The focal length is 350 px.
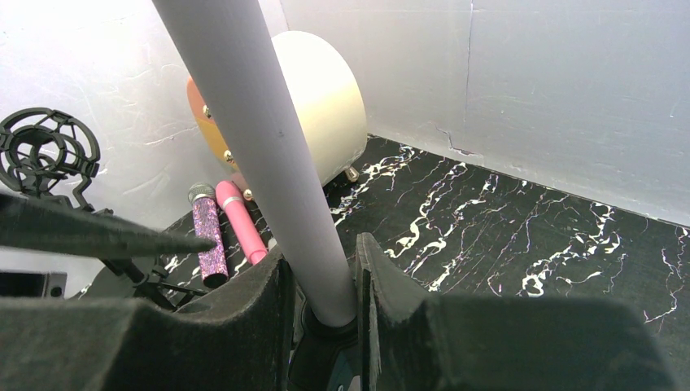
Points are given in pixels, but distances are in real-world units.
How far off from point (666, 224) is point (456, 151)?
0.30m

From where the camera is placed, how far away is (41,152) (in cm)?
43.2

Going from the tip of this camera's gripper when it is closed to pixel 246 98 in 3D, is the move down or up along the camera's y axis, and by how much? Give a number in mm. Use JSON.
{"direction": "up", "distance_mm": 39}

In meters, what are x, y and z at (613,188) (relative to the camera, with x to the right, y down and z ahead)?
(0.368, -0.015, 0.481)

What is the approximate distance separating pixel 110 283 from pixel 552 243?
0.65 metres

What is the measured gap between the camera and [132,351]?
3.5cm

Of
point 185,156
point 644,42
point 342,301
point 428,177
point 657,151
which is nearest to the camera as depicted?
point 342,301

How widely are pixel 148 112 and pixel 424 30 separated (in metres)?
0.48

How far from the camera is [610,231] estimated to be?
45.0cm

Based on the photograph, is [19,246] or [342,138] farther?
[342,138]

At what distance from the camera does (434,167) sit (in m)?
0.62

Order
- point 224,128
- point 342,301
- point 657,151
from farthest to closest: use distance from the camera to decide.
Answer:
point 657,151 → point 342,301 → point 224,128

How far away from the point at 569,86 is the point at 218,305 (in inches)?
20.55

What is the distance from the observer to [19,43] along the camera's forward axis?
0.46 metres

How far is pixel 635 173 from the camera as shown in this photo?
0.46 meters

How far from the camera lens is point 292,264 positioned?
0.11 meters

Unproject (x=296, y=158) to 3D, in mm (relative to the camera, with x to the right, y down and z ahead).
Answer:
(-12, -10, 88)

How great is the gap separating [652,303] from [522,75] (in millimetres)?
315

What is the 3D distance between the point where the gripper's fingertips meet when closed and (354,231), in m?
0.40

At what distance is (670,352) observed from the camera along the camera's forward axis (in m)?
0.34

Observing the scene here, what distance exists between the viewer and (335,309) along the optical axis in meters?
0.12

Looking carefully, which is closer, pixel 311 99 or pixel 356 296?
pixel 356 296

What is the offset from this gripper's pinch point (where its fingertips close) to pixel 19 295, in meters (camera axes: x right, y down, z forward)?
(-0.157, 0.031, 0.027)

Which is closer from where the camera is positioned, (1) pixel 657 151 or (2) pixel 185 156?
(1) pixel 657 151

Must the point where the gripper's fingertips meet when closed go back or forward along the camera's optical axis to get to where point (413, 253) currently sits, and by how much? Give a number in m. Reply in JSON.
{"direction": "forward", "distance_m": 0.342}

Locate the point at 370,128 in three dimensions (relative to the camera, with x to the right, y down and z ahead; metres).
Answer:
(0.053, -0.151, 0.753)

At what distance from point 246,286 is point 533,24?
502mm
